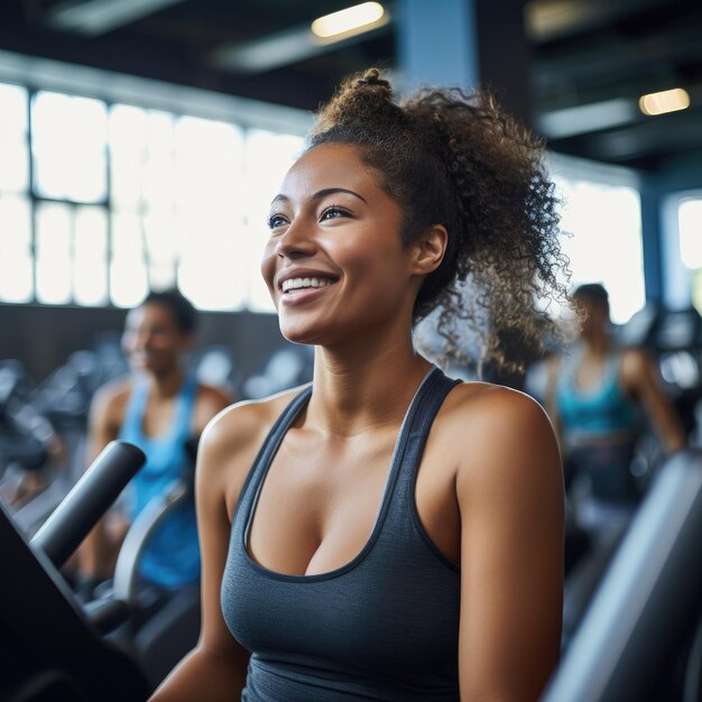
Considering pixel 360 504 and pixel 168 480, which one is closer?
pixel 360 504

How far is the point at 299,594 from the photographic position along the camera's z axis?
0.98 m

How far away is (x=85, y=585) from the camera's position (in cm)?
260

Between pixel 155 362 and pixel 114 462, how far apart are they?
181 cm

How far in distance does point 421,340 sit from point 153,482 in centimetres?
132

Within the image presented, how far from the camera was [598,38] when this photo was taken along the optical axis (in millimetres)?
8180

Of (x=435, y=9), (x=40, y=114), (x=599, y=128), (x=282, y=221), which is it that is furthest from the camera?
(x=599, y=128)

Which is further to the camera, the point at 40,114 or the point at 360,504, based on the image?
the point at 40,114

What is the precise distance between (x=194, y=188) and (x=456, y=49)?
5.28 meters

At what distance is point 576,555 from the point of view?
2.70m

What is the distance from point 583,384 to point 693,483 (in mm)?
2871

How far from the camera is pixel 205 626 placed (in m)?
1.19

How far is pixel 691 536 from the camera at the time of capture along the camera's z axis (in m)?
0.47

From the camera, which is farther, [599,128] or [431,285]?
[599,128]

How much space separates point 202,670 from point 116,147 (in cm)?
762

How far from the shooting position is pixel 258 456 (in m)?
1.16

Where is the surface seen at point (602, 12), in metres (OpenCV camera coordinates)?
(2.00, -2.69, 7.55)

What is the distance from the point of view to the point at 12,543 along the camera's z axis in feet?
2.64

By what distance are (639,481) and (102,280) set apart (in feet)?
18.5

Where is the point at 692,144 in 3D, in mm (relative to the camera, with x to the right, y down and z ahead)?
(4419, -2677, 12289)

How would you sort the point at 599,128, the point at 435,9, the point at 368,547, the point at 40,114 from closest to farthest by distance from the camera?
the point at 368,547 → the point at 435,9 → the point at 40,114 → the point at 599,128

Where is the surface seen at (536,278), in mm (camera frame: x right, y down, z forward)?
(250, -97, 1278)

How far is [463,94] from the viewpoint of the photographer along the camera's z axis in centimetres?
133
